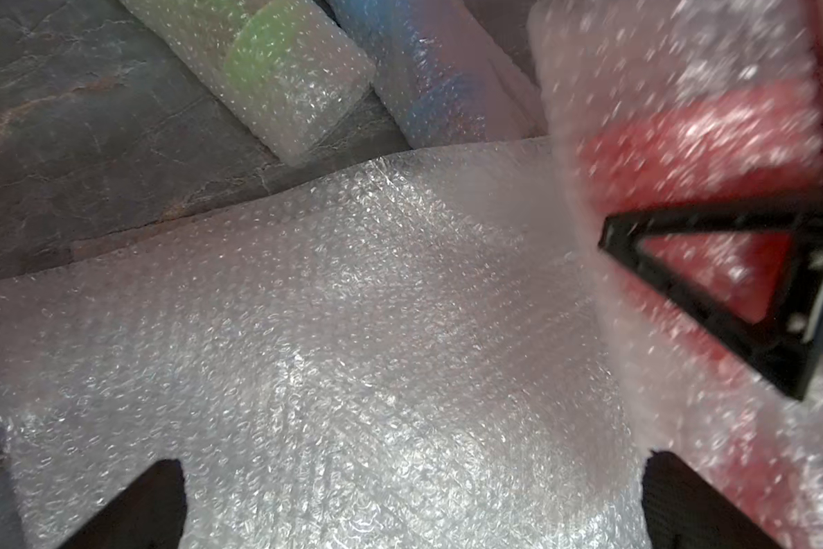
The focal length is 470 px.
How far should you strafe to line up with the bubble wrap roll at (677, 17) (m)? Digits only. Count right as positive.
+0.099
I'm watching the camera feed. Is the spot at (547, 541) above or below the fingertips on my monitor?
below
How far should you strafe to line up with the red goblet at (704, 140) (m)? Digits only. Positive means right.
+0.110
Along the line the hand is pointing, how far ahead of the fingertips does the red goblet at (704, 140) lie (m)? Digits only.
0.107
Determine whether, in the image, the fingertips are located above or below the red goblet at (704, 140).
below
